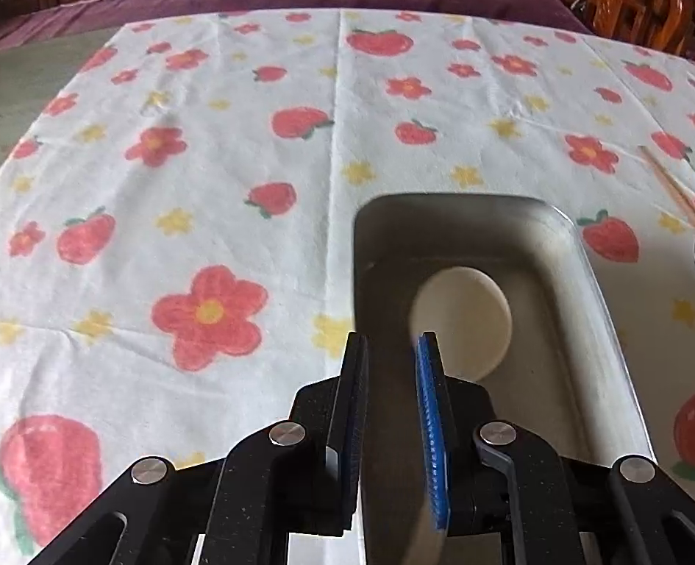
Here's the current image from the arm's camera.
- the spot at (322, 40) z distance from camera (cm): 47.4
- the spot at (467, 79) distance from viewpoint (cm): 42.1
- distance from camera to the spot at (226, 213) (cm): 30.1
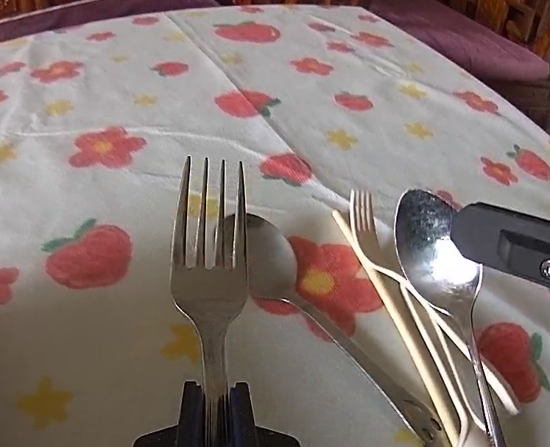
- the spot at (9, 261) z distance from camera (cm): 22.2
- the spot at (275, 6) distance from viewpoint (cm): 61.2
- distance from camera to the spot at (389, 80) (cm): 45.2
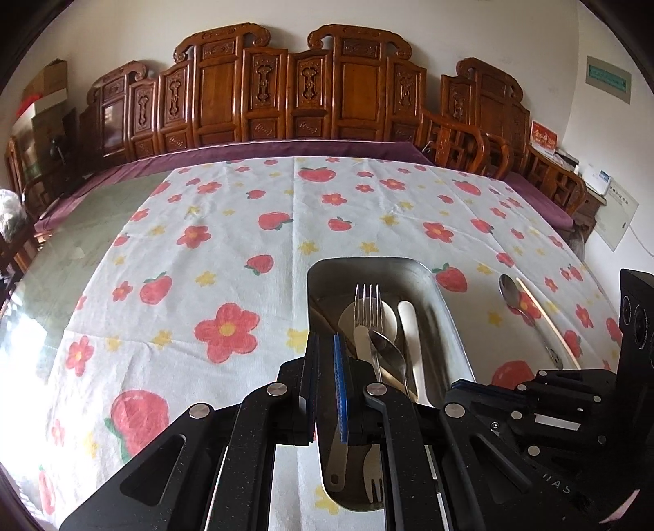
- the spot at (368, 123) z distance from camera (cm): 105.4
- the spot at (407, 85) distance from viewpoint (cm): 94.0
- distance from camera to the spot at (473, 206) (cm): 46.3
